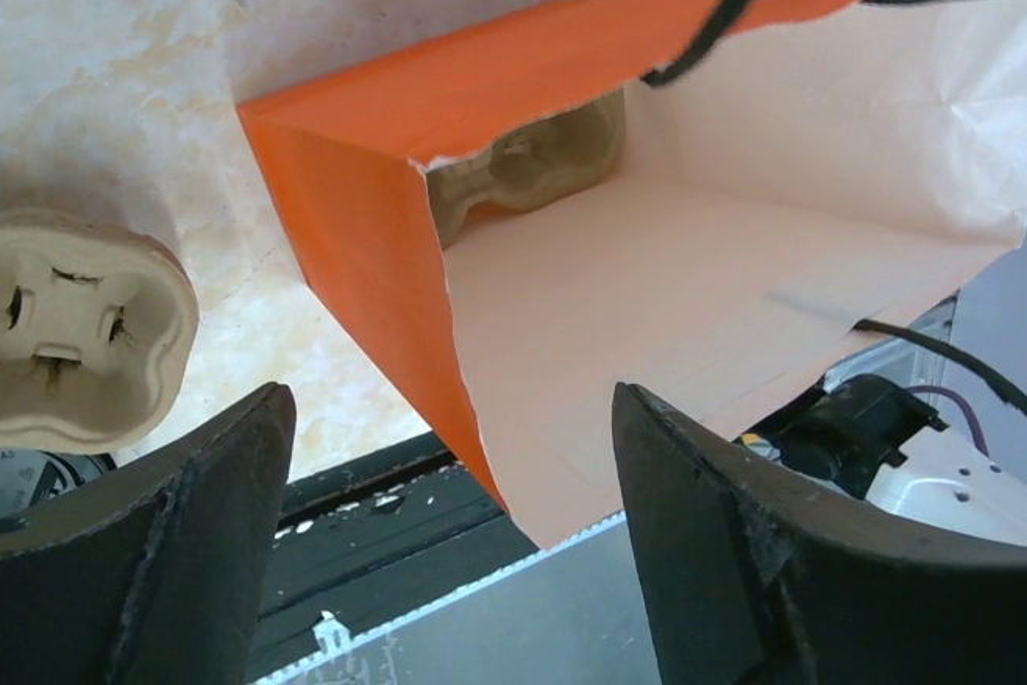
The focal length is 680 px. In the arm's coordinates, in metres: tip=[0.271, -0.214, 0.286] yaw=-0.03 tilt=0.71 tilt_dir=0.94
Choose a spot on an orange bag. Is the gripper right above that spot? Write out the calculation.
Orange bag: pixel (501, 325)
Going straight down, the gripper lands at: (242, 214)
Offset right in the picture ≈ 0.087 m
Offset up in the picture ≈ -0.033 m
Picture right, in the arm's axes = (cos(yaw), sin(yaw)) = (cos(-0.03), sin(-0.03)) = (1.000, -0.030)
Picture up, in the arm's axes = (-sin(yaw), cos(yaw)) = (0.030, 1.000)
Move = offset right × picture right + offset up × picture up = 0.087 × (1.000, -0.030) + (-0.033) × (0.030, 1.000) = (0.086, -0.036) m
New position = tip + move = (0.271, -0.214) + (0.086, -0.036) = (0.357, -0.250) m
Length of the move = √(0.086² + (-0.036)²) = 0.093 m
Lined up (within 0.02 m)? 0.093 ≥ 0.02, so no
